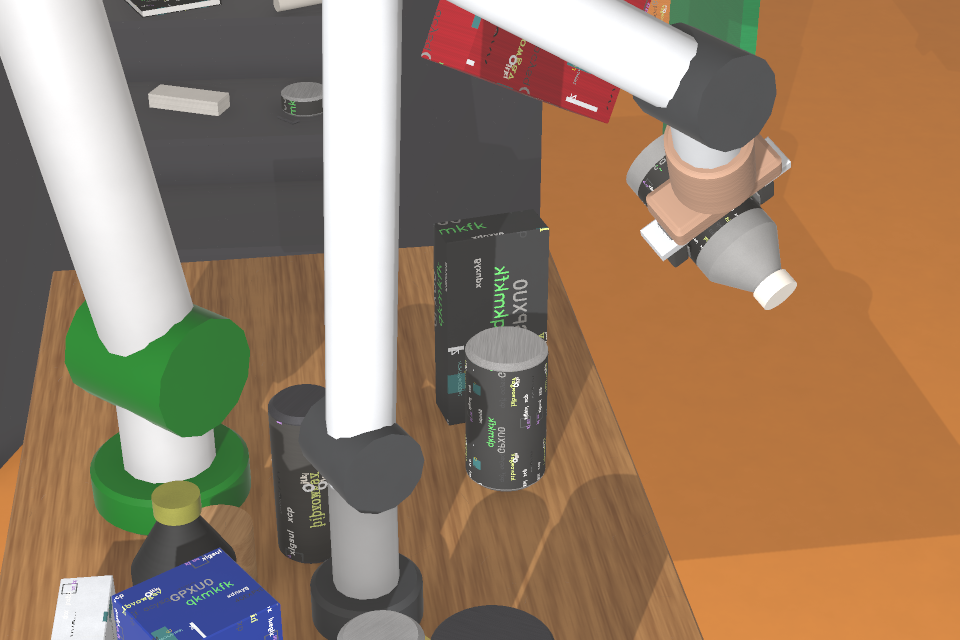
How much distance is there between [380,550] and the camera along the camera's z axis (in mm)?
1133

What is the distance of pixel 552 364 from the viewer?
4.898ft

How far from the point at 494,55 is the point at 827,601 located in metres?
1.241

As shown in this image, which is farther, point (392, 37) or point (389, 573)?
point (389, 573)

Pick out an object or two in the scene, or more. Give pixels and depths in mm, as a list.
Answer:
- box (484, 290): 1349 mm

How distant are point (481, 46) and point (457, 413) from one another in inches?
12.68

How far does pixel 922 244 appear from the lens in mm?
3360

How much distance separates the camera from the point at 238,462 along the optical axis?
1.296 meters

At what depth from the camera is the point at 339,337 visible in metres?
1.050

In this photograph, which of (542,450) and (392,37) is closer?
(392,37)

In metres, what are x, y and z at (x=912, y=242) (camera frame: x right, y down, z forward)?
(0.898, -0.161, 3.368)

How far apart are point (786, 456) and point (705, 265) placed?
1.566 m

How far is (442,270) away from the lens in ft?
4.401

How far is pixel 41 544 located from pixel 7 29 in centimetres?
42.5

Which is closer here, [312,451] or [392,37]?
[392,37]

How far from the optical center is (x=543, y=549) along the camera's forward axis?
1.256 metres

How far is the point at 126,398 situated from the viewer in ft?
4.010

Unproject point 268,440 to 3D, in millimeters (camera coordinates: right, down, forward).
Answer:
(-181, 103, 1385)
